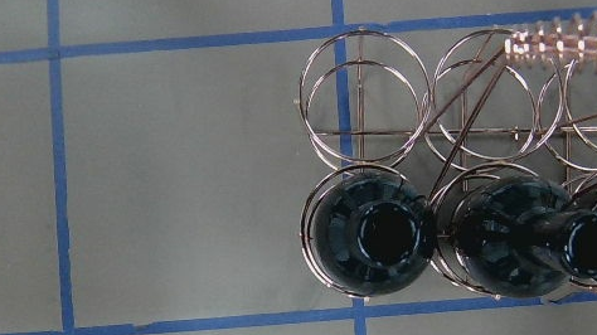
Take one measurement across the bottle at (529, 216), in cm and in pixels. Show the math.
Physical size ≈ 6.8 cm
Opposite edges: (517, 176), (553, 289)
Size in the image = √((553 - 517)² + (289 - 176)²) = 119 px
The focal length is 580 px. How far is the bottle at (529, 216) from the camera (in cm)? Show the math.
Distance from the camera = focal length · physical size / size in the image = 580 · 6.8 / 119 = 33.1 cm
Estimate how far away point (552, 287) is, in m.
0.335
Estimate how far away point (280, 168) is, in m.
0.493
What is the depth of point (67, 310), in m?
0.490
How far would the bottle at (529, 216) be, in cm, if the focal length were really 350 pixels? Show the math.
Distance from the camera = focal length · physical size / size in the image = 350 · 6.8 / 119 = 20.0 cm
